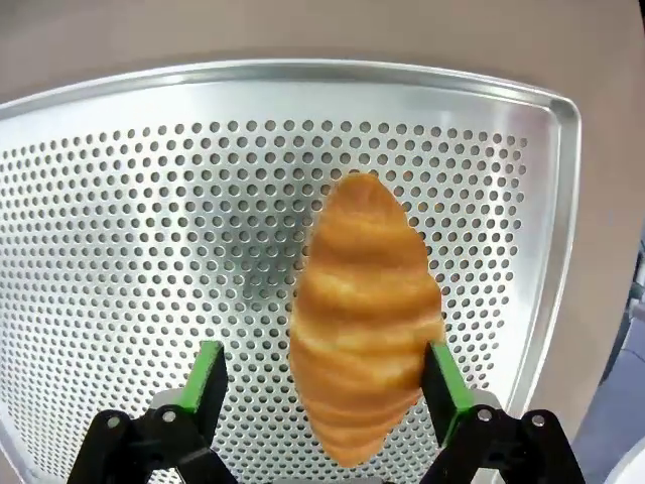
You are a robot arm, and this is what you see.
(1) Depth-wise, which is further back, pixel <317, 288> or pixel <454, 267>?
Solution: pixel <454, 267>
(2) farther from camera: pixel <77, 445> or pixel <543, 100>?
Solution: pixel <77, 445>
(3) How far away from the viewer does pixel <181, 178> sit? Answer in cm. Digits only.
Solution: 15.4
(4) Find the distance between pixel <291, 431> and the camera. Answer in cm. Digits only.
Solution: 19.3
